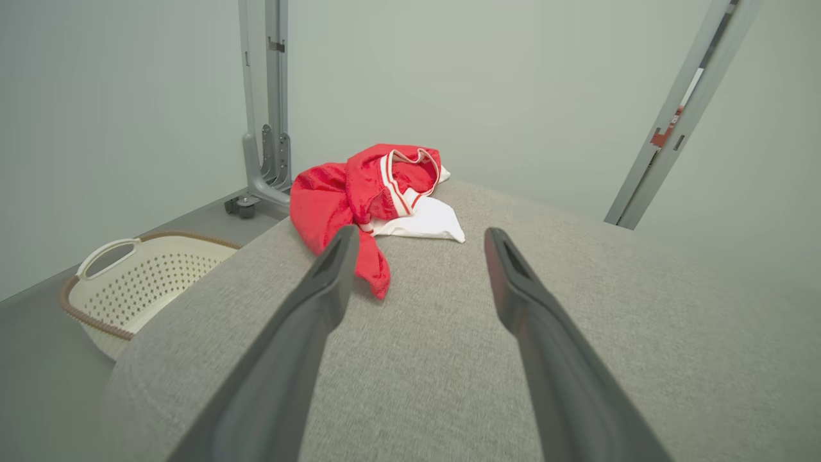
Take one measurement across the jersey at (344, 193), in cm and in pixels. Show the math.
True span ≈ 13.1 cm
Endpoints: (301, 173), (395, 218)
Span in pixels = √((395 − 301)² + (218 − 173)²) = 104 px
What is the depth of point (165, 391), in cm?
20.5
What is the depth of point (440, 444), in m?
0.198
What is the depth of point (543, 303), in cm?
7.7
